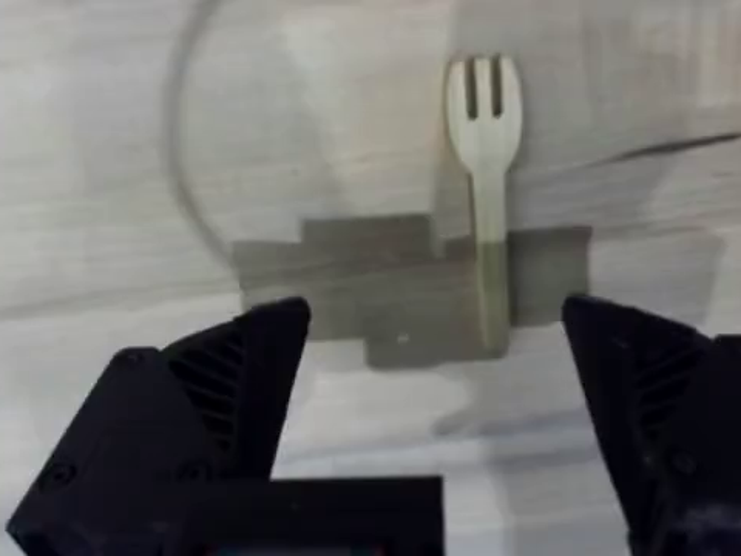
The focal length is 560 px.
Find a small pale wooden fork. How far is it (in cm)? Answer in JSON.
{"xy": [483, 110], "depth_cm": 19.1}
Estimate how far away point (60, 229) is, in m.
0.207
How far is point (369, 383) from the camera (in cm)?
24.0
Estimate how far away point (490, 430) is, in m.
0.253
